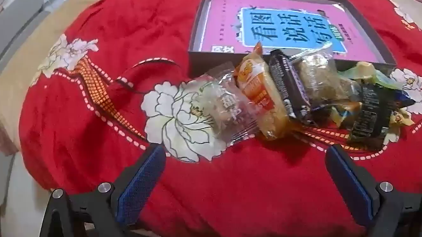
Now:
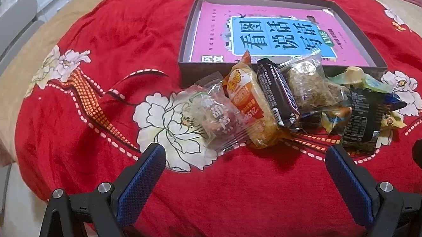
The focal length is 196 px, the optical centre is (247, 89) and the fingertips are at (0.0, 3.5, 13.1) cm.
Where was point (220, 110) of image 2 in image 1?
[232, 100]
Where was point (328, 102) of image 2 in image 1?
[339, 96]
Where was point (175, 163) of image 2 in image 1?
[183, 153]
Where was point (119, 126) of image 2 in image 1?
[127, 115]
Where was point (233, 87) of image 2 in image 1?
[244, 78]
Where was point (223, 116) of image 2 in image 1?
[234, 106]
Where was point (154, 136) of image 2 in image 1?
[162, 125]
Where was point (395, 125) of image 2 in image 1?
[403, 123]
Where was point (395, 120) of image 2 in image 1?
[403, 117]
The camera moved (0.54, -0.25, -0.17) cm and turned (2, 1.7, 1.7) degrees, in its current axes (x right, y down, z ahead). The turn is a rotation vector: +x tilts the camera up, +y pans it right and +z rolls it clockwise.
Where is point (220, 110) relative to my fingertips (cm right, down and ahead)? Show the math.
Match in image 1: (232, 100)
Lens distortion: small
With the camera's turn undone = (232, 100) rotated by (-2, -1.7, -1.7) degrees = (227, 107)
Shift in x = 227 - 220 = 7 px, too small to triangulate
Depth by eye ≈ 17.2 cm
Right of the camera = (x - centre x) · depth / focal length = (220 - 247) · 17.2 / 196 = -2.4 cm
Down from the camera = (y - centre y) · depth / focal length = (110 - 89) · 17.2 / 196 = 1.8 cm
From the fingertips = (right, down, depth) - fingertips = (-2.4, 1.8, 17.2) - (0.0, 3.5, 13.1) = (-2.4, -1.7, 4.1) cm
Between the fingers? no
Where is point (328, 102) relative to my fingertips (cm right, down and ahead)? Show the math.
Match in image 1: (339, 96)
Lens distortion: small
With the camera's turn undone = (339, 96) rotated by (-2, -1.7, -1.7) degrees = (332, 100)
Shift in x = 332 - 328 = 4 px, too small to triangulate
Depth by eye ≈ 19.6 cm
Right of the camera ≈ 8.6 cm
Down from the camera ≈ 1.3 cm
From the fingertips = (right, down, depth) - fingertips = (8.6, 1.3, 19.6) - (0.0, 3.5, 13.1) = (8.6, -2.2, 6.5) cm
Between the fingers? no
